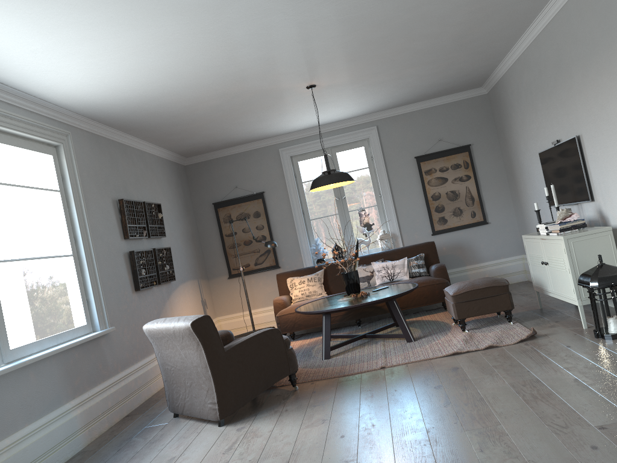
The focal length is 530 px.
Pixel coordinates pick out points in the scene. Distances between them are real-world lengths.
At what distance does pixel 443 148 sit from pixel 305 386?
14.5 ft

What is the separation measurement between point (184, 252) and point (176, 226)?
1.20 ft

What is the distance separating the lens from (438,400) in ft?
11.0

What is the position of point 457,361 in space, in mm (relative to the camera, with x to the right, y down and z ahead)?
(1148, 1031, 4131)

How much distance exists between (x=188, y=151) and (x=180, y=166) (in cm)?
38

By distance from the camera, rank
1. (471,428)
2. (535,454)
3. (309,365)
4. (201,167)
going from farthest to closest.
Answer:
(201,167)
(309,365)
(471,428)
(535,454)

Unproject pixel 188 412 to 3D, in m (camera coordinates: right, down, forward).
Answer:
(-0.90, 1.39, 4.03)

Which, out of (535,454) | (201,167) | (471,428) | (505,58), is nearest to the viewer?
(535,454)

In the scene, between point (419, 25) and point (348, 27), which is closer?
point (348, 27)

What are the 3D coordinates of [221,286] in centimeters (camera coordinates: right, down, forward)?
(-128, 85, 786)

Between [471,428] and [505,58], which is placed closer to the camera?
[471,428]

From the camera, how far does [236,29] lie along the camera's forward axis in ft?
12.6

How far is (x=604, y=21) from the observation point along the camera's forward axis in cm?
395

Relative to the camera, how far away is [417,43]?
497cm

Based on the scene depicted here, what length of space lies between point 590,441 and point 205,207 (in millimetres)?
6299

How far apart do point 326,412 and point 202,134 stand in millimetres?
4159

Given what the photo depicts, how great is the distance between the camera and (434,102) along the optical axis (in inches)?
295

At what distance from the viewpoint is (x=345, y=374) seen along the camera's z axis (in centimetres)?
441

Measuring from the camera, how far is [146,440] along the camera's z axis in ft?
12.5

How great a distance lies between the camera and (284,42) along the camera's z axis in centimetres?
426

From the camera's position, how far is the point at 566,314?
490 cm

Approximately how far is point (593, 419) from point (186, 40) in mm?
3434

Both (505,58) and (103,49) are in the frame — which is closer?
(103,49)
